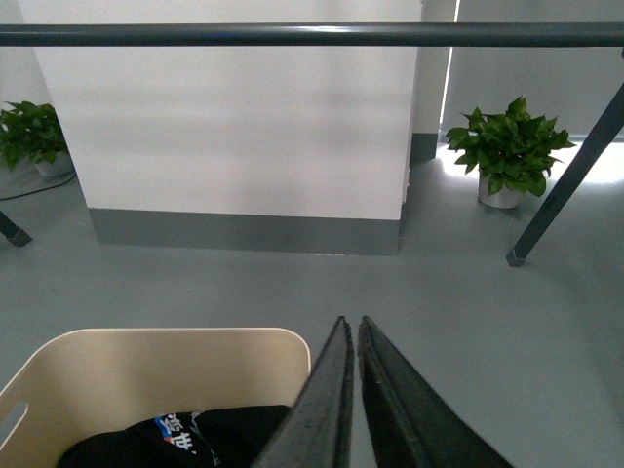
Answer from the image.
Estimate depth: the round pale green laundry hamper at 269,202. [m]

not in view

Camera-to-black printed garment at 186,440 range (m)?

0.586 meters

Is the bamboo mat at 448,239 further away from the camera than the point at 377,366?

not in view

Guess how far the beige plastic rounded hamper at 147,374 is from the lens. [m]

0.574 meters

